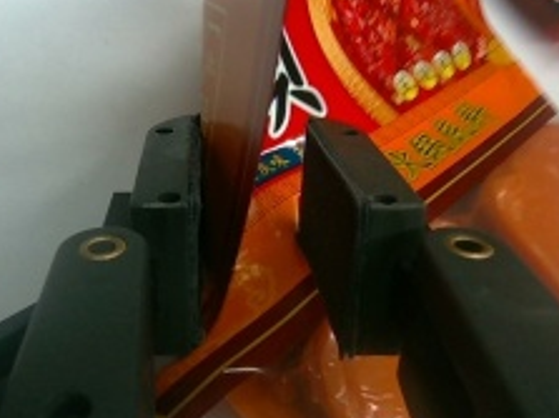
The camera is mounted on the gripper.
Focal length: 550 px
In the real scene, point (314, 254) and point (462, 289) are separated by 3.7 cm, point to point.
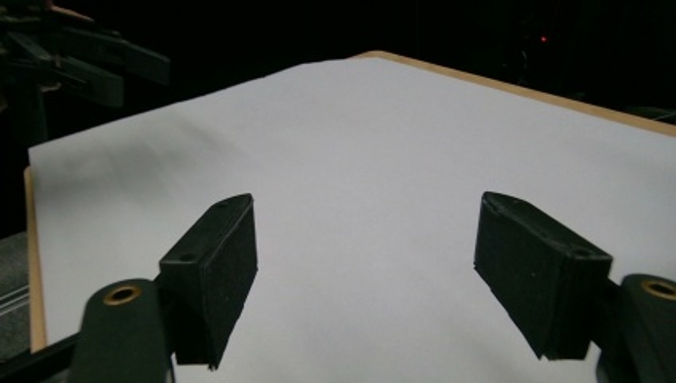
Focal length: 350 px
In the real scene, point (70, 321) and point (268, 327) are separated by 12.9 cm, point to point.
